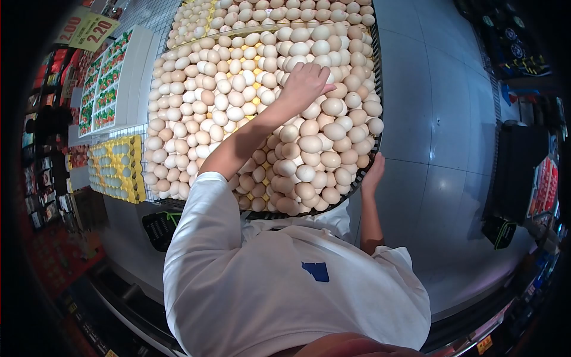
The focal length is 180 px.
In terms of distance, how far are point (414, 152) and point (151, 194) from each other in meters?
1.75

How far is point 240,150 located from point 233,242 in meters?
0.17

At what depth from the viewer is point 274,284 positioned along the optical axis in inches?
7.78

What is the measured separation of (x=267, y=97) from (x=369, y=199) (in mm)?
389

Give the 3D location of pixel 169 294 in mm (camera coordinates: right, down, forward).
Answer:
(-141, 126, 139)

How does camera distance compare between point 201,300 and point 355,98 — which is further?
point 355,98

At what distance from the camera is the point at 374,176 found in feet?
1.45

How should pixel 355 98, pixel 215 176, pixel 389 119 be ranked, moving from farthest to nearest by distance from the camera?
1. pixel 389 119
2. pixel 355 98
3. pixel 215 176

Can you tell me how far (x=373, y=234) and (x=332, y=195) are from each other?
0.15 meters

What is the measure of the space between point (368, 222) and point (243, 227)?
1.203 ft

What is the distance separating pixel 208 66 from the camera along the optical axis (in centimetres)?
42.1

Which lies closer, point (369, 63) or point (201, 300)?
point (201, 300)

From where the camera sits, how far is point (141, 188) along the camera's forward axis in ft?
1.95

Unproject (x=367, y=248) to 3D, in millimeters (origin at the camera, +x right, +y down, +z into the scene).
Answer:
(190, 172, 425)

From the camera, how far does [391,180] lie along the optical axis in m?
1.46

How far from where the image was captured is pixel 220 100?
464 millimetres

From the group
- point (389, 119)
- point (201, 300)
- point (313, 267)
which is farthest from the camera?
point (389, 119)

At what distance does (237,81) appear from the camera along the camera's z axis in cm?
45.0

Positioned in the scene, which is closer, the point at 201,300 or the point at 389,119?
the point at 201,300

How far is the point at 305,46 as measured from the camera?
0.34 m

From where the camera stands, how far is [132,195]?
52.7cm

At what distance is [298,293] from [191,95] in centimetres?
59.4

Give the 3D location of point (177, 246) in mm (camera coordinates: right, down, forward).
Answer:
(-152, 83, 191)
